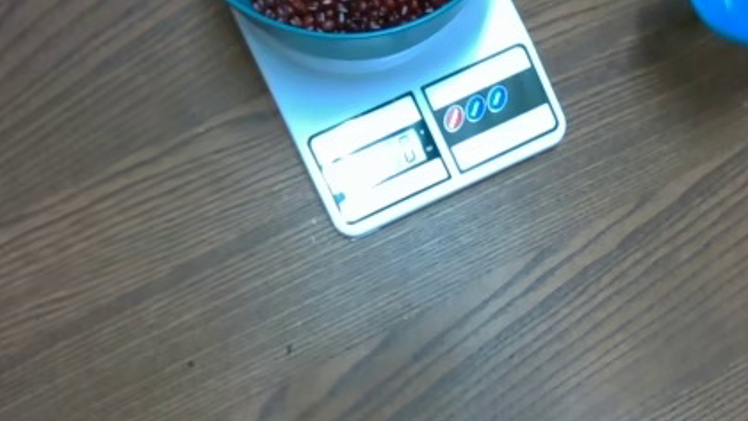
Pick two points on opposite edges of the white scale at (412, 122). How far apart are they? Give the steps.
Actual size ≈ 15.1 cm
Opposite edges: (289, 130), (520, 22)
Apparent size = √((520 - 289)² + (130 - 22)²) = 255 px
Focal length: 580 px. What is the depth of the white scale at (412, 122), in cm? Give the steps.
Distance from the camera = focal length · actual size / apparent size = 580 · 15.1 / 255 = 34.3 cm
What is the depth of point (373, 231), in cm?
34.3
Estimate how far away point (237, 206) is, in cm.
34.8
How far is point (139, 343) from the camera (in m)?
0.339
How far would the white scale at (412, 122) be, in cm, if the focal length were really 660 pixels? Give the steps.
Distance from the camera = focal length · actual size / apparent size = 660 · 15.1 / 255 = 39.1 cm
